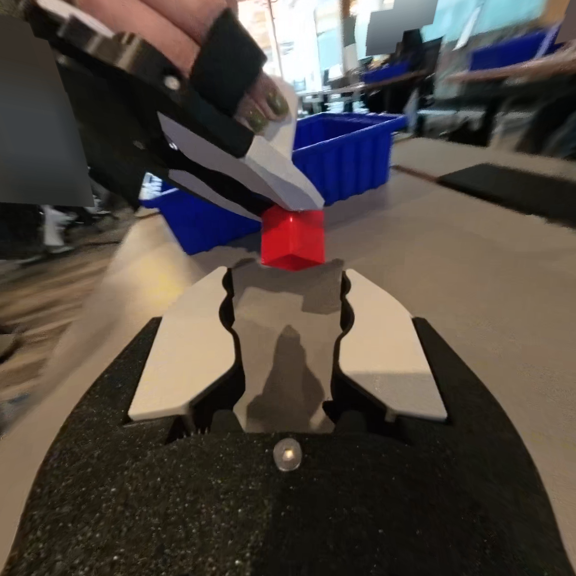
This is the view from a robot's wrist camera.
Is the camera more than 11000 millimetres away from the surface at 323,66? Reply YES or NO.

NO

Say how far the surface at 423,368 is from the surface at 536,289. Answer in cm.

around 22.3 centimetres

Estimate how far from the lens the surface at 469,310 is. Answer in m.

around 0.206 metres

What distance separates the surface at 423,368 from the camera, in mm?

around 71 millimetres

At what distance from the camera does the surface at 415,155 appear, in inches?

around 21.3 inches

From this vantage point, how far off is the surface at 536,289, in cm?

around 20.8 centimetres

